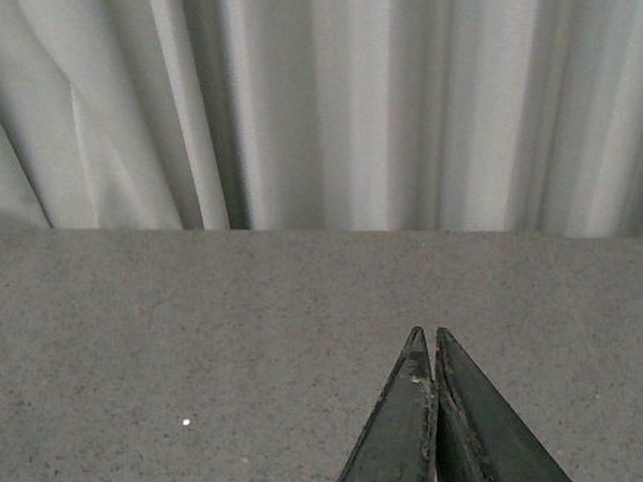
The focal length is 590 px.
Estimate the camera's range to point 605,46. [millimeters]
545 mm.
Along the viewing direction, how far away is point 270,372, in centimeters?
49.1 cm.
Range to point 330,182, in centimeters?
69.7 cm.
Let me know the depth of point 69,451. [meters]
0.441 m.
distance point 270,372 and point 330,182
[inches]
10.9 in.
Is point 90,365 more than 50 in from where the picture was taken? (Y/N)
N.
